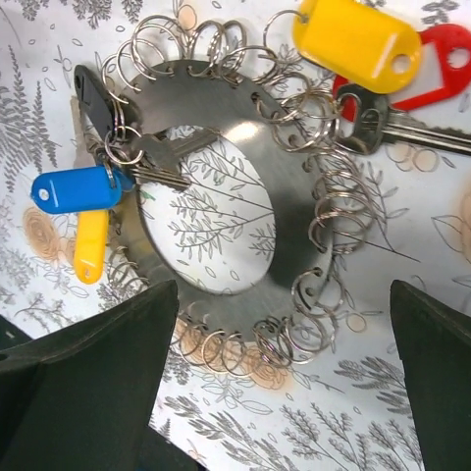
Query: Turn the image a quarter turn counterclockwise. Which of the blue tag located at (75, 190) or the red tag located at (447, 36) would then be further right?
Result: the blue tag
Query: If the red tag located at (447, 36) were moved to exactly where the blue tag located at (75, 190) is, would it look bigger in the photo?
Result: no
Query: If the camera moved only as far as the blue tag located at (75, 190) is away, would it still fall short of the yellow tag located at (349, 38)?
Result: no
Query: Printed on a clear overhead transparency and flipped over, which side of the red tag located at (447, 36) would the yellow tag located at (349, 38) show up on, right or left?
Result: right
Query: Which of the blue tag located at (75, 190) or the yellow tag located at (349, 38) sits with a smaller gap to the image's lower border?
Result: the blue tag
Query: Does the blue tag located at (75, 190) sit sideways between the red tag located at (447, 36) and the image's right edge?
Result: no
